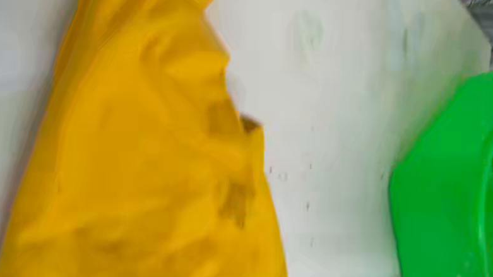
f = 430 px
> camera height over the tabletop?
Around 19.8 centimeters.
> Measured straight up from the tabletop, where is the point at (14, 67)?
Around 0.0 centimeters.
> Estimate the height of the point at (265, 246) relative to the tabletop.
Around 3.3 centimeters.
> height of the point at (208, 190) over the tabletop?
Around 2.5 centimeters.
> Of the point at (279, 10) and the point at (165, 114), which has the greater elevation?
The point at (165, 114).
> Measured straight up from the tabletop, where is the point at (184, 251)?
Around 2.3 centimeters.
